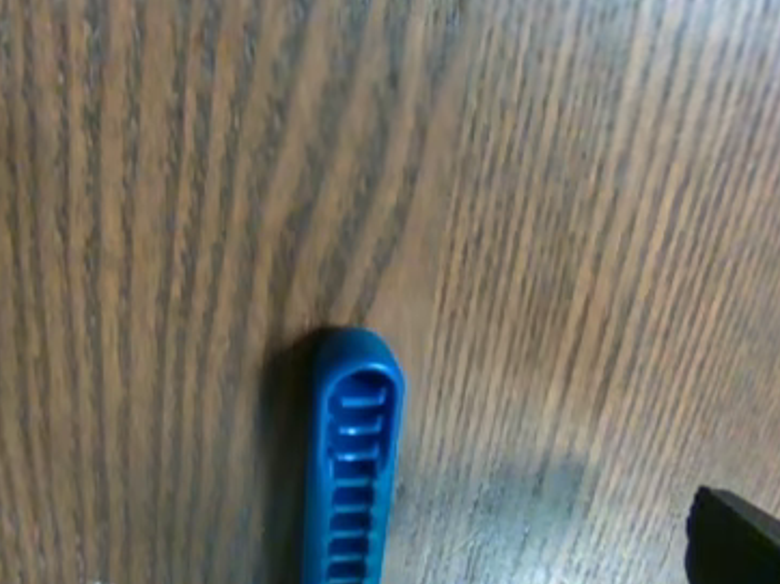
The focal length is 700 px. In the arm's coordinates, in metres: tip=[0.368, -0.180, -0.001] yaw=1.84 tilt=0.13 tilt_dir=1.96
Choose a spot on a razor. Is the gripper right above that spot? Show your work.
Razor: at (347, 492)
Where the gripper would land: (317, 529)
Offset right in the picture ≈ 0.004 m
Offset up in the picture ≈ 0.005 m
Picture right, in the arm's axes = (cos(yaw), sin(yaw)) = (cos(1.84), sin(1.84)) = (-0.266, 0.964)
Picture up, in the arm's axes = (-sin(yaw), cos(yaw)) = (-0.964, -0.266)
Move = offset right × picture right + offset up × picture up = 0.004 × (-0.266, 0.964) + 0.005 × (-0.964, -0.266) = (-0.006, 0.003) m
Goal = tip + move = (0.368, -0.180) + (-0.006, 0.003) = (0.362, -0.177) m
Distance to move = √((-0.006)² + 0.003²) = 0.007 m
Lined up (within 0.02 m)? 0.007 < 0.02, so yes
